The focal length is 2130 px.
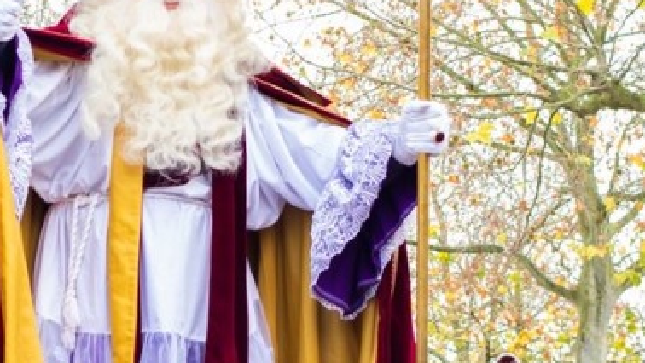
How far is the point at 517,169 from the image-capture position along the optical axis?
49.9 ft

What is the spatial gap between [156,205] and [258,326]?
38 centimetres

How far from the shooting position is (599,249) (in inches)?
579

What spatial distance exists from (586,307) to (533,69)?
5.72 feet

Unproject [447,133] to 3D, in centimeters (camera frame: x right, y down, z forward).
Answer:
(28, -11, 477)

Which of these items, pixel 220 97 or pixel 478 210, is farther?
pixel 478 210

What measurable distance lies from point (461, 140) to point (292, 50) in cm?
134

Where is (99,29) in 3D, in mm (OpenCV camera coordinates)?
(-556, -379, 5283)

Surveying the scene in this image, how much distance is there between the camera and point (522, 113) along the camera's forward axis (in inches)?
572

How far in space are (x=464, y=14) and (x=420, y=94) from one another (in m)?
10.3

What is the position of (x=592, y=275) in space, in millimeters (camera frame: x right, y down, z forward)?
(1886, 654, 14997)

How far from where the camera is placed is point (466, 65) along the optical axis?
14.8 metres

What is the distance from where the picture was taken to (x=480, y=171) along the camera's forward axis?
14.7 meters

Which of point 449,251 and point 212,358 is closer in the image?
point 212,358

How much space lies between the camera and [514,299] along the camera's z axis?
1551 centimetres

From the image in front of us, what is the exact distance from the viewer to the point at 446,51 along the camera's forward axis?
1480 cm

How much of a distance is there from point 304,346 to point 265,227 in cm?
31

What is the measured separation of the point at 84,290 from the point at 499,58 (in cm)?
943

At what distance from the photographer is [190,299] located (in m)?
5.08

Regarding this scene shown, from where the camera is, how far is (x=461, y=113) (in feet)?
47.5

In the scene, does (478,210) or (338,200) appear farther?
(478,210)
